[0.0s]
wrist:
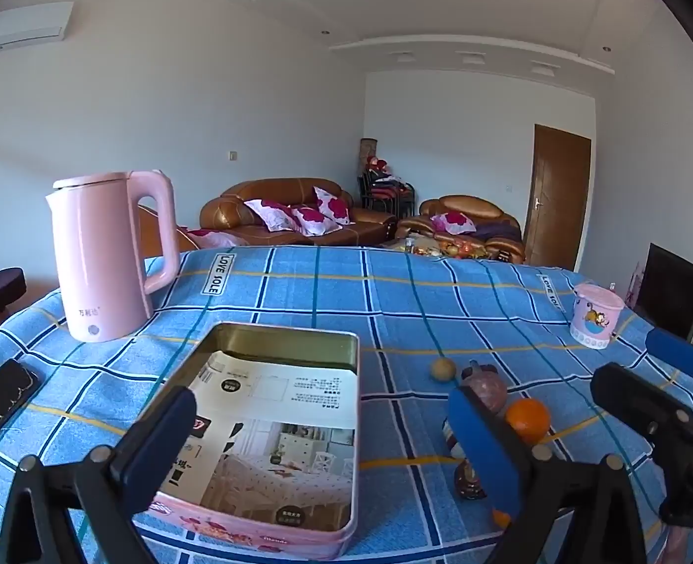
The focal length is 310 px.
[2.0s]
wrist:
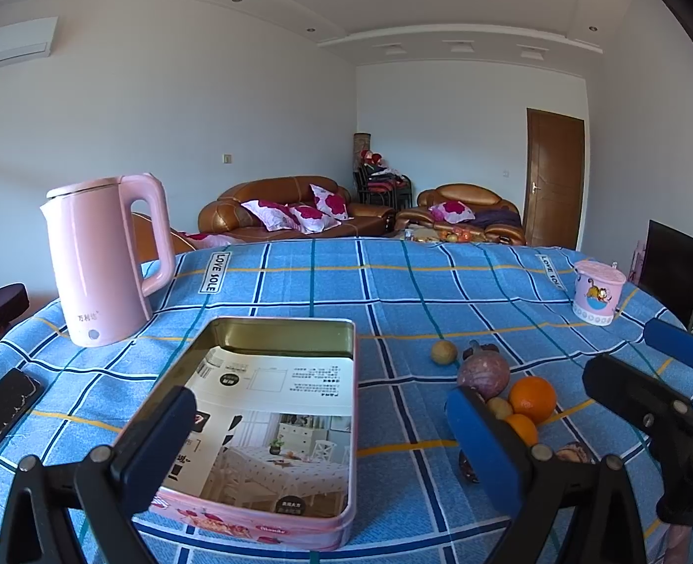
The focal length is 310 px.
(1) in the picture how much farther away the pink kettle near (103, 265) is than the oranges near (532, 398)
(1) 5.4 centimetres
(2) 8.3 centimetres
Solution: 2
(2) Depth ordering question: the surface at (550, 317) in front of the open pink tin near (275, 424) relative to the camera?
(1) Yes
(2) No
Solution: 2
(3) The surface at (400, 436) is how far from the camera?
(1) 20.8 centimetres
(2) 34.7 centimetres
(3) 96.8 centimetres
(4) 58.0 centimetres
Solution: 1
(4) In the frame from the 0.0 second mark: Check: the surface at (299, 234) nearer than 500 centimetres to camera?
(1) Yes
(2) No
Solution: 1
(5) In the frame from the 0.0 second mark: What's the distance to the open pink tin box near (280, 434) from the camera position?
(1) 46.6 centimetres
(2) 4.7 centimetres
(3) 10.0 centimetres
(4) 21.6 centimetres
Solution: 4
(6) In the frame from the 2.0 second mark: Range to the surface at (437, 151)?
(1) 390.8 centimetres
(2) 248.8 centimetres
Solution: 1
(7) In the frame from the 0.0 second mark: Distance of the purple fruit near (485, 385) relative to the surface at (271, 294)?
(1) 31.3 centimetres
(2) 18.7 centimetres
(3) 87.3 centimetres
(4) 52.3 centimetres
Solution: 1
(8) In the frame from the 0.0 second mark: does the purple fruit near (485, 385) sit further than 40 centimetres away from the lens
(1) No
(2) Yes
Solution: 1
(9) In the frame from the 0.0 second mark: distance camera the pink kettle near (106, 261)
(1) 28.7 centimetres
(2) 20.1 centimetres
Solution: 1
